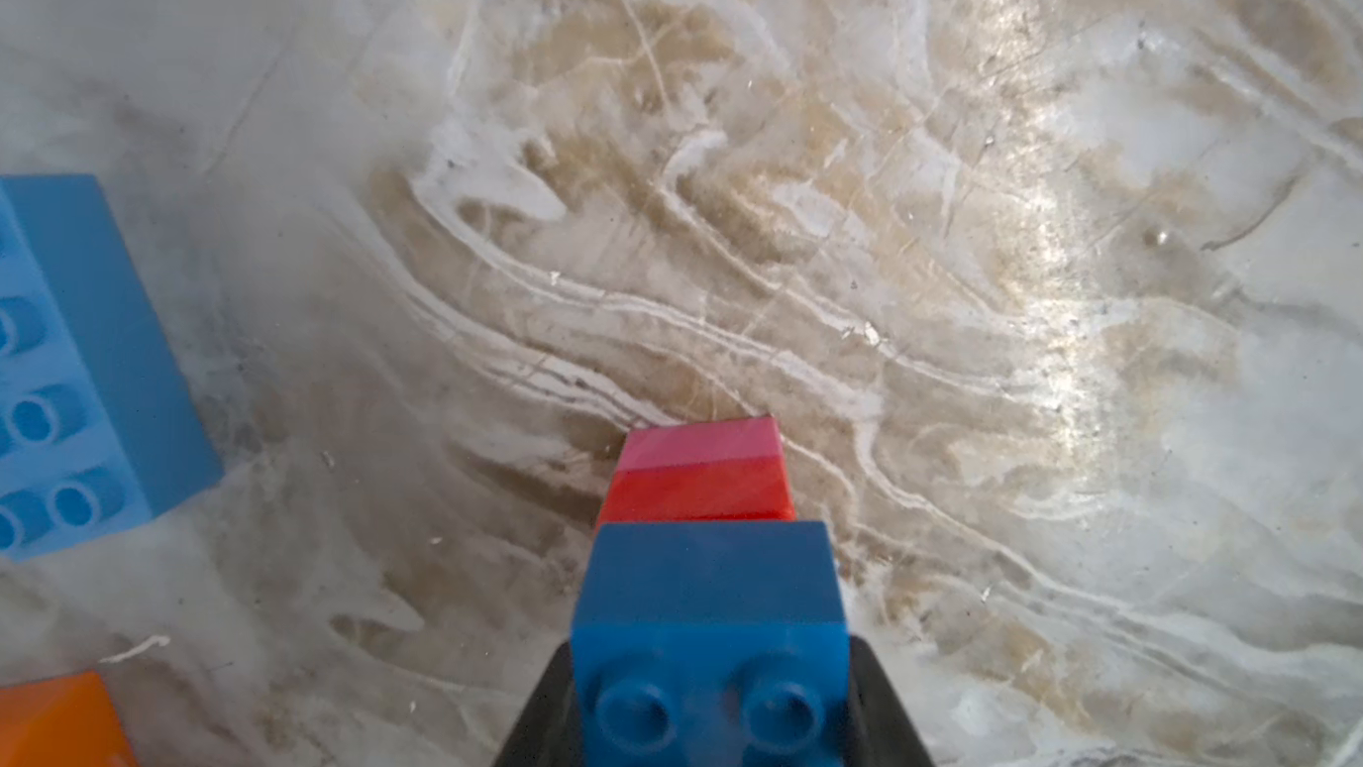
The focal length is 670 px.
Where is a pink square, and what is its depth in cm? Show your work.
Position in the image: (704, 440)
Edge pixels: (613, 475), (784, 468)
Size in pixels = √((784 − 613)² + (475 − 468)²) = 171 px
Physical size ≈ 3.1 cm
Depth = focal length × physical size ÷ size in pixels = 670 × 3.1 ÷ 171 = 12.1 cm
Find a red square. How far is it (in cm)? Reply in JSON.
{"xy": [695, 498], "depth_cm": 10.9}
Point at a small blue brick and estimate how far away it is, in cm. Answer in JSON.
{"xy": [709, 605], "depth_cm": 7.8}
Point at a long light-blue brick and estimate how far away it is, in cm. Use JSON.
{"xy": [23, 362], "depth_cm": 12.4}
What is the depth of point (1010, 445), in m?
0.141
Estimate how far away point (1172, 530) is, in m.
0.144
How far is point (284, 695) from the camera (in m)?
0.156
